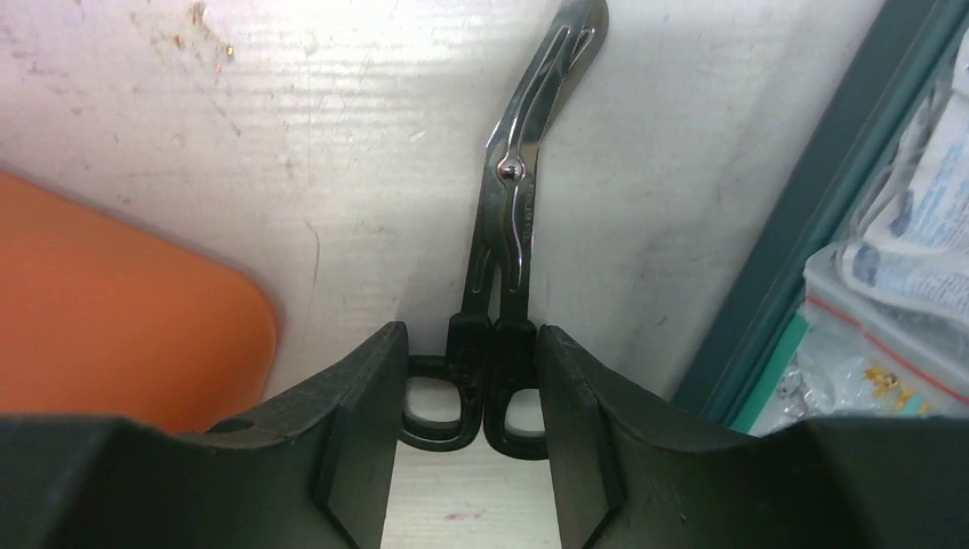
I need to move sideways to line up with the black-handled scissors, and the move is 0.005 meters right.
